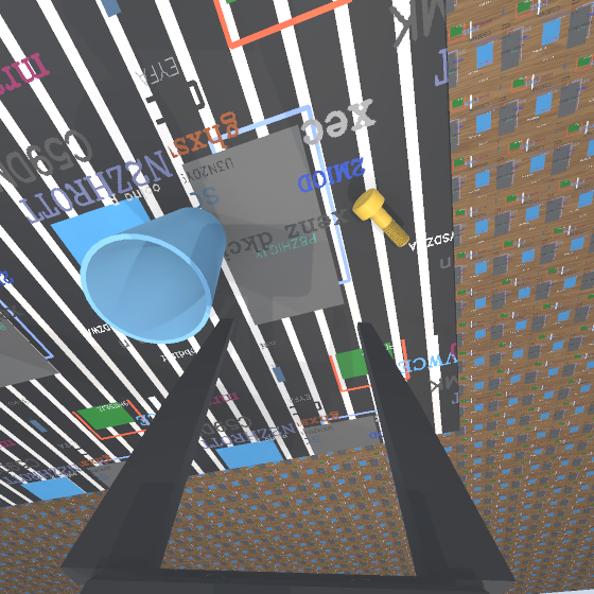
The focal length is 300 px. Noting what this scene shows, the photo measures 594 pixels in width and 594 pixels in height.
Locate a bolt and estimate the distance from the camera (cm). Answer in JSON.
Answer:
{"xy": [373, 210], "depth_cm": 22.3}

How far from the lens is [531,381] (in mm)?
1464

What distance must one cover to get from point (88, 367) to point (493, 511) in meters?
2.82

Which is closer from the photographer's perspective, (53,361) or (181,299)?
(181,299)

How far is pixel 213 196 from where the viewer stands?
24.1 centimetres

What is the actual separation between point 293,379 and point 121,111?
288 millimetres

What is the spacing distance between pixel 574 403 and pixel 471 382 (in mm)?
591

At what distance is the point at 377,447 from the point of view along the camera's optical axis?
1.75m

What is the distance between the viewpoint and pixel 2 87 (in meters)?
0.20

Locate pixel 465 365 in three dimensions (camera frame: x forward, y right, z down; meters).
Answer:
(1.413, 0.790, 0.321)

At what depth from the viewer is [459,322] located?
1.29m

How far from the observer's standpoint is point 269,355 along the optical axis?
0.33 metres

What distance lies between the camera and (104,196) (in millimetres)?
242

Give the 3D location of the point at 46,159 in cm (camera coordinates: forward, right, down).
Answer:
(22.8, -19.0, -10.4)

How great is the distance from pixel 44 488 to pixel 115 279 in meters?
0.50

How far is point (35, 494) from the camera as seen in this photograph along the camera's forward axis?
19.03 inches

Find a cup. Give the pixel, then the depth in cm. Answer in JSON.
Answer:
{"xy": [156, 276], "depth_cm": 23.3}

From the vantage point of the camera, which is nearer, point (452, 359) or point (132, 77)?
point (132, 77)

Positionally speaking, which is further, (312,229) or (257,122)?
(312,229)
